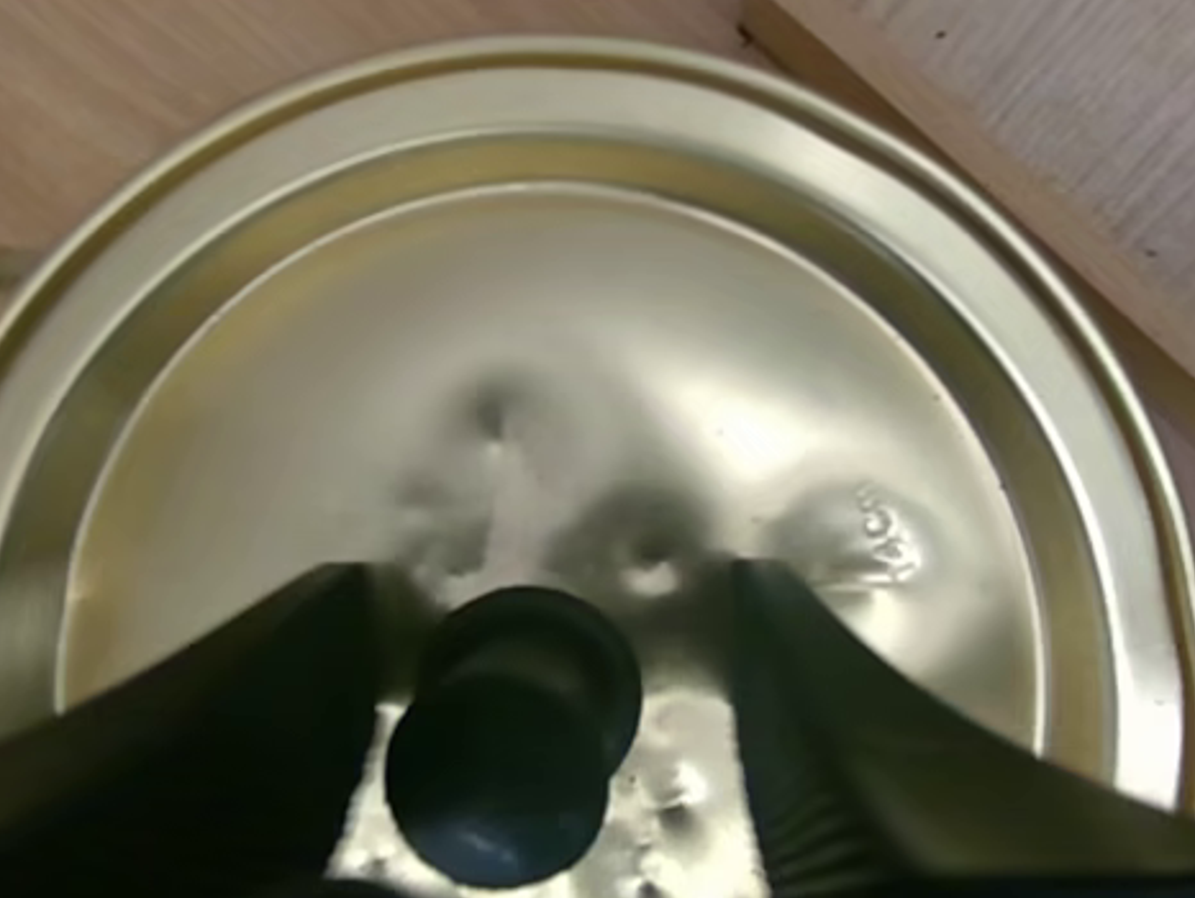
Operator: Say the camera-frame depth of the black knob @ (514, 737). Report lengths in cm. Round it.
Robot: roughly 10 centimetres
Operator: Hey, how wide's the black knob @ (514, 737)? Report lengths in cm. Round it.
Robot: roughly 2 centimetres
